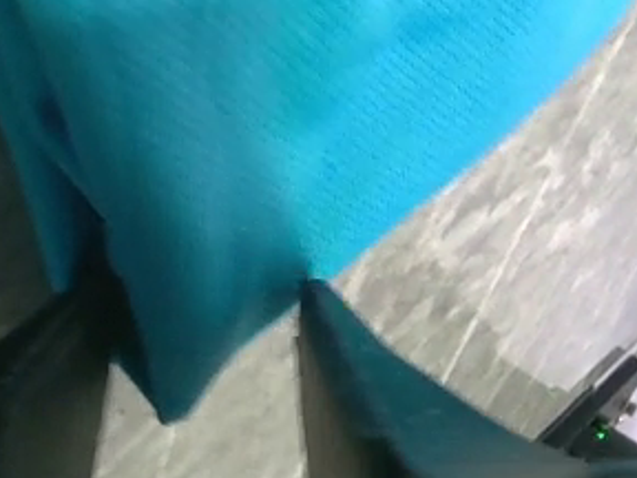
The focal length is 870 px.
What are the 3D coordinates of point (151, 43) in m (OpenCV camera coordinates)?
(-0.019, -0.023, 0.098)

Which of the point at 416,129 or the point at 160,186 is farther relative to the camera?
the point at 416,129

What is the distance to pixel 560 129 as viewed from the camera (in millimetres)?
297

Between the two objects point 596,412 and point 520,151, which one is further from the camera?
point 596,412

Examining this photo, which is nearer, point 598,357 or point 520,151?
point 520,151

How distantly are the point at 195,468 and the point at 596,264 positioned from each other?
27.2 centimetres

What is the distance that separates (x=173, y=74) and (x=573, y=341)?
40.9cm

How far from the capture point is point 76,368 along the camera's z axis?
0.116 m

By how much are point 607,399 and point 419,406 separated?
53.3 centimetres

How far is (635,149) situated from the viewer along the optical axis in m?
0.384

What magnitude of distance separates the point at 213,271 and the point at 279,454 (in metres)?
0.140

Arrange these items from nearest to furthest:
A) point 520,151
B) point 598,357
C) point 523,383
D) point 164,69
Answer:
point 164,69, point 520,151, point 523,383, point 598,357

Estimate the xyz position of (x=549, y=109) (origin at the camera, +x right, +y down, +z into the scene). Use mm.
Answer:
(73, -41, 281)

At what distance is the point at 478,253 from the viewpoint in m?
0.294

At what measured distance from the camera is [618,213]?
41.4 cm

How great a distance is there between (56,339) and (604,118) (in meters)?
0.268

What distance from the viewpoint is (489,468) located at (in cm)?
7.3

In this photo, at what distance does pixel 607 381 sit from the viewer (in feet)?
1.954

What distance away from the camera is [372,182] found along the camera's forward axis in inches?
5.64

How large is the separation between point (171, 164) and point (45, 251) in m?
0.036

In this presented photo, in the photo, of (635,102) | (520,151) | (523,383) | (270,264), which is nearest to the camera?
(270,264)

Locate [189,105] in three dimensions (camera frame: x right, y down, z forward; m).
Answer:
(-0.016, -0.016, 0.105)

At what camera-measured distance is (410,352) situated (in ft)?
0.945
